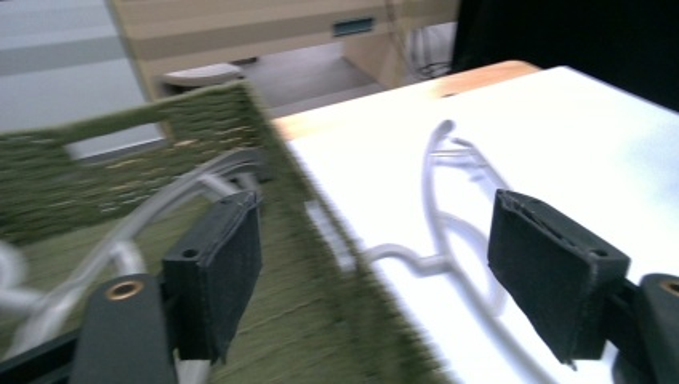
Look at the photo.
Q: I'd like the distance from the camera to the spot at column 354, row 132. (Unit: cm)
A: 49.1cm or so.
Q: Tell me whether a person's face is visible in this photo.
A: No, none is visible.
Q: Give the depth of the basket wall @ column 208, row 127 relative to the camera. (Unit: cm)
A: That's 35.2cm.
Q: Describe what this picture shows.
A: Two black gripper fingers hover over a table, with a green woven basket holding pale grey hangers on the left and another pale grey hanger on a white surface on the right.
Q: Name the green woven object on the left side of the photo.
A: A basket.
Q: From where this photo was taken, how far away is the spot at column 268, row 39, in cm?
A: Its depth is about 142.8cm.
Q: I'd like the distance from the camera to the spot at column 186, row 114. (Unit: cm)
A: Looks like 33.4cm.
